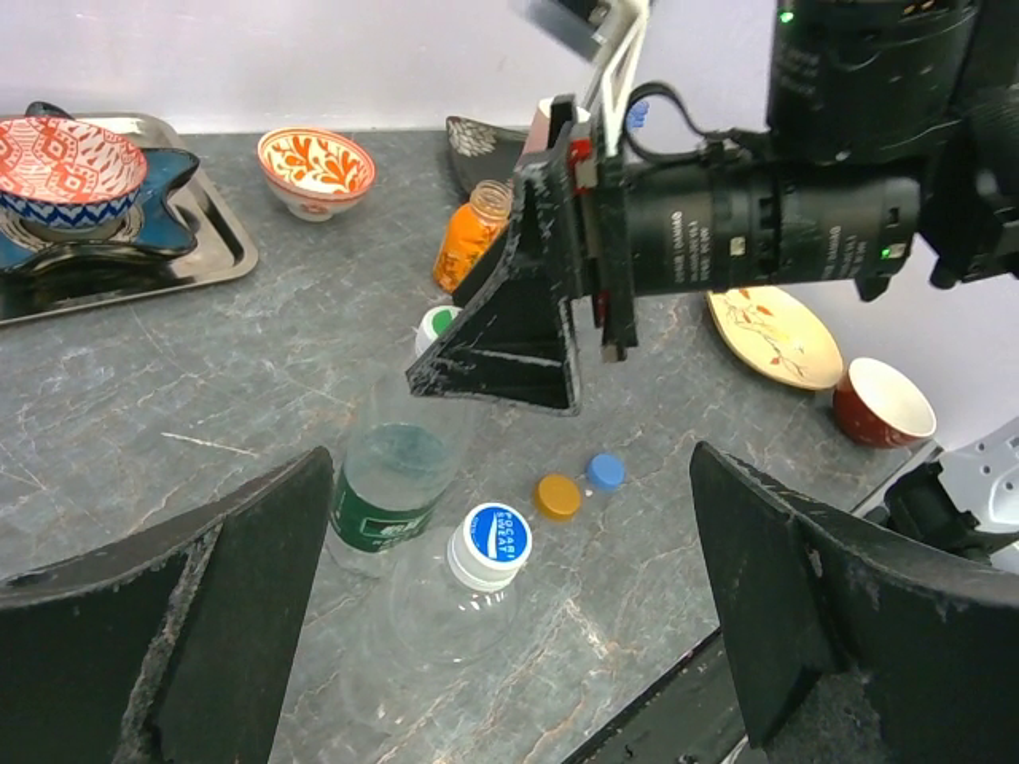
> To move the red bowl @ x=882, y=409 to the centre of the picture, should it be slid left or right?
Left.
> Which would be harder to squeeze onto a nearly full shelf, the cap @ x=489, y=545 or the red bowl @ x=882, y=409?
The red bowl.
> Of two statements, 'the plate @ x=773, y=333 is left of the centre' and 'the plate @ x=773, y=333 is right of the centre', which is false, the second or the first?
The first.
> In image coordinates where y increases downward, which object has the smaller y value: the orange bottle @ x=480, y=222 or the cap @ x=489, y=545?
The orange bottle.
